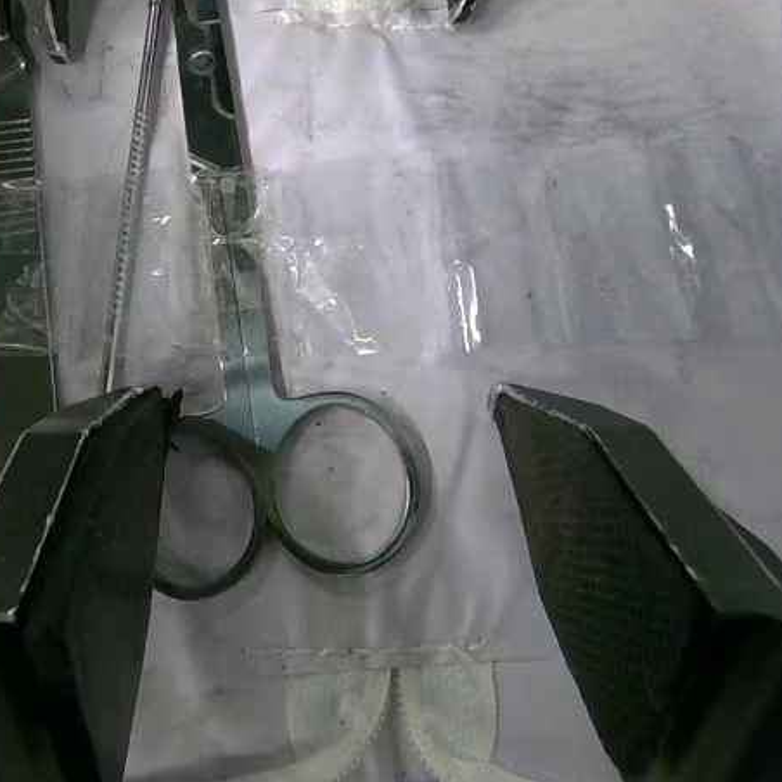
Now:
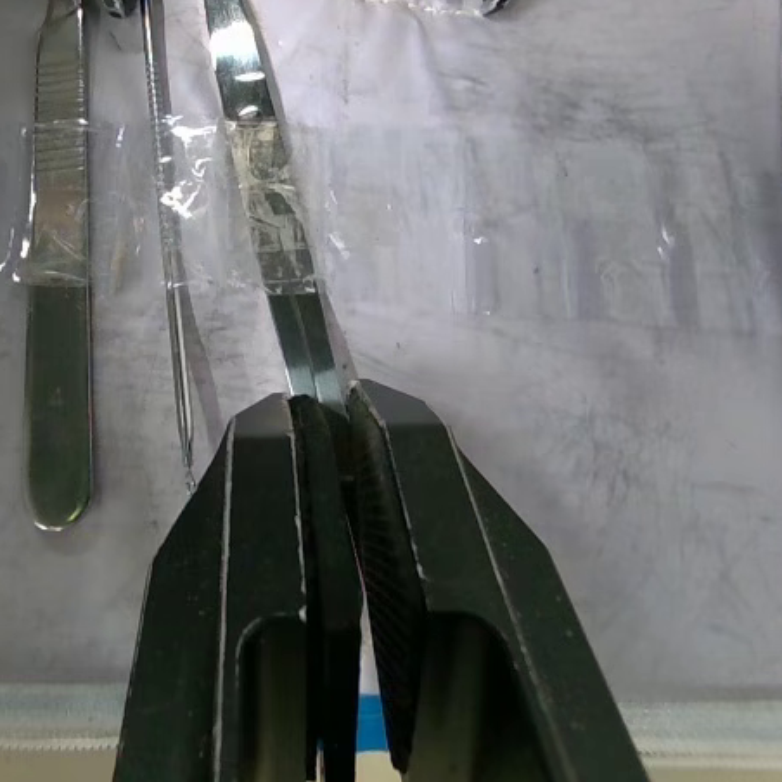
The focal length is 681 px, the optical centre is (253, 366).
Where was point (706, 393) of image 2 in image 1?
[751, 415]
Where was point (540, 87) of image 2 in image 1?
[522, 93]
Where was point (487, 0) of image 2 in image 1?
[452, 9]
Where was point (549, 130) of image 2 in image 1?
[534, 139]
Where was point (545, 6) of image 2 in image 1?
[518, 8]
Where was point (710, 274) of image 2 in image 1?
[739, 278]
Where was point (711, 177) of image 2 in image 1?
[728, 170]
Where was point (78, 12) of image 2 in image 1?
[22, 66]
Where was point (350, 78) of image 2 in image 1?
[310, 106]
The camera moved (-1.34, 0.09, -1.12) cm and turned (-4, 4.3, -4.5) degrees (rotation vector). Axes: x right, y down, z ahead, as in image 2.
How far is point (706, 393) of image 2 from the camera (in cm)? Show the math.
Match in image 1: (751, 415)
Lens distortion: too large to triangulate
Estimated depth ≈ 12.5 cm
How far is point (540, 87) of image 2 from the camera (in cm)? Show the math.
Match in image 1: (522, 93)
Lens distortion: small
With the camera's turn undone = (522, 93) rotated by (4, -4.3, 4.5) degrees = (494, 65)
Disparity in x = 494 - 540 = -46 px
Pixels from centre = 494 - 253 = 241 px
Depth = (focal length × move right - pixels from centre × move ahead) / disparity = (681 × (-1.34) - 241 × (-1.12)) / (-46) = (-912.54 - (-269.92)) / (-46) = -642.62 / (-46) = 14.0 cm
